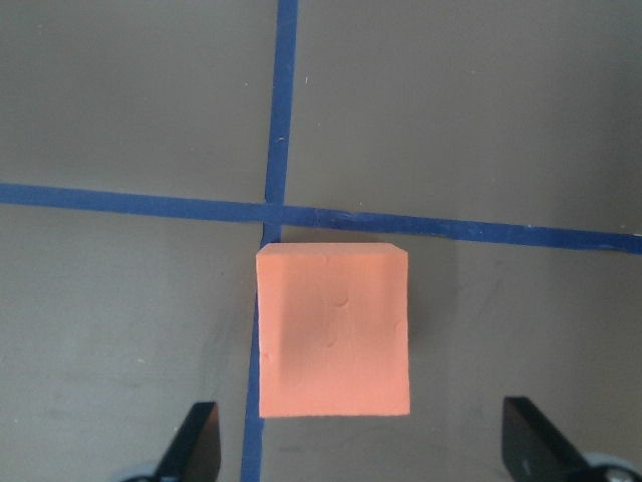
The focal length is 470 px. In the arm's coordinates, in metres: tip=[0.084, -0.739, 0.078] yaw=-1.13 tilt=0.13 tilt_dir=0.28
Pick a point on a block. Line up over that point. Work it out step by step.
Block: at (333, 298)
Going straight down, the gripper lands at: (354, 396)
Error right in the picture: about -0.007 m
Error up in the picture: about 0.037 m
Picture right, in the arm's axes = (cos(yaw), sin(yaw)) = (cos(-1.13), sin(-1.13)) = (0.427, -0.904)
Picture up, in the arm's axes = (-sin(yaw), cos(yaw)) = (0.904, 0.427)
Move = error right * picture right + error up * picture up = -0.007 * (0.427, -0.904) + 0.037 * (0.904, 0.427) = (0.030, 0.022) m
Target = tip + move = (0.084, -0.739) + (0.030, 0.022) = (0.114, -0.717) m
Distance to move = sqrt(0.030^2 + 0.022^2) = 0.037 m
Lined up before the move (within 0.02 m)? 0.037 >= 0.02, so no
